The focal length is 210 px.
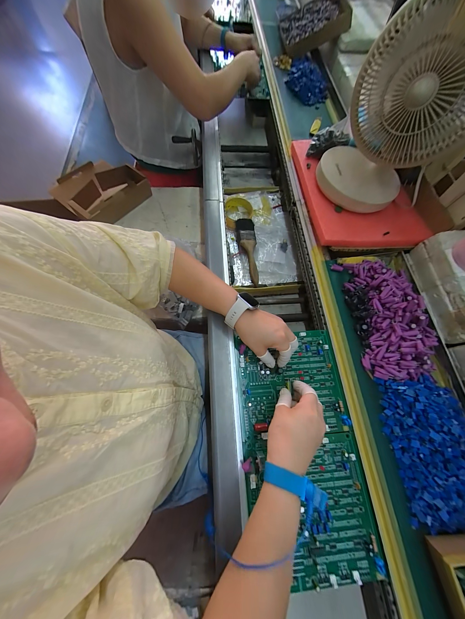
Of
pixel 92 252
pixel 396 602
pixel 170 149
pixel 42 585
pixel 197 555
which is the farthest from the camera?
pixel 170 149

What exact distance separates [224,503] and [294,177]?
2.346ft

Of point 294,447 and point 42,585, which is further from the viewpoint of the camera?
point 294,447

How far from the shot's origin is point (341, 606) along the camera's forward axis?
363 mm

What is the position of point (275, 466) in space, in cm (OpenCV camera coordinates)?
(5.1, 18.7, 24.9)

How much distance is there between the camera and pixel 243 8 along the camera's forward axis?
93.3 cm

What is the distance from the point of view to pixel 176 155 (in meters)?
0.815

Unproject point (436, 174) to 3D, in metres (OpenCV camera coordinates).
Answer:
(0.582, -0.386, 0.594)

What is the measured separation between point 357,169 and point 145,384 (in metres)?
0.611

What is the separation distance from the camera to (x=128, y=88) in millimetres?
573

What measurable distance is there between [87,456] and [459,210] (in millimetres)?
732

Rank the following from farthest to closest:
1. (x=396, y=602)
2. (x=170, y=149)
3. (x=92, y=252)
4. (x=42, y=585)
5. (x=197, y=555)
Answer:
(x=170, y=149) > (x=197, y=555) > (x=396, y=602) > (x=92, y=252) > (x=42, y=585)

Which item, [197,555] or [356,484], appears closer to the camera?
[356,484]

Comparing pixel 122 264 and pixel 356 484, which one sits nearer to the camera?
pixel 122 264

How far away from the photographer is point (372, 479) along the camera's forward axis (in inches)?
12.84

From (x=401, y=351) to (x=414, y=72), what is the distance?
1.482 ft

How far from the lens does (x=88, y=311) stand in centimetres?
23.1

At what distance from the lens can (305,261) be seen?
19.37 inches

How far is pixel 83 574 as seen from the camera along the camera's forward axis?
0.570 ft

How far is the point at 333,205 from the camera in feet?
1.625

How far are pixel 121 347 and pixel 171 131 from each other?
0.819 m

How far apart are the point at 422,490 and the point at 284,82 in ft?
3.755

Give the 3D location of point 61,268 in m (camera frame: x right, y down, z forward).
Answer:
(-0.178, -0.042, 0.217)
